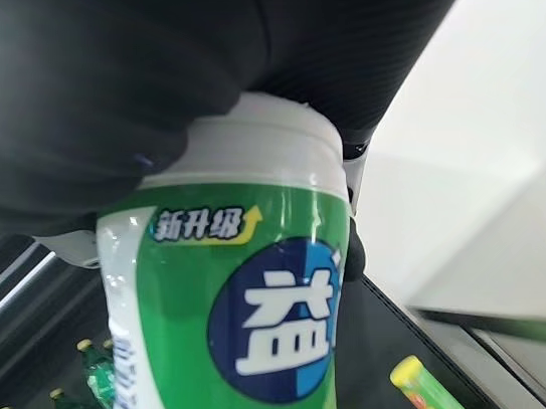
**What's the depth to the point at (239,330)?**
7.0 cm

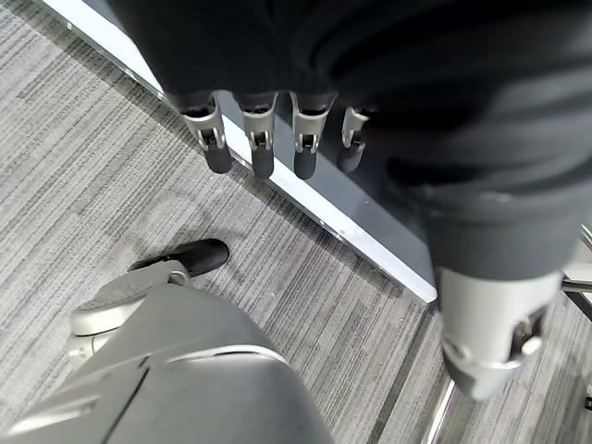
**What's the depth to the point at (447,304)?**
6.4 cm

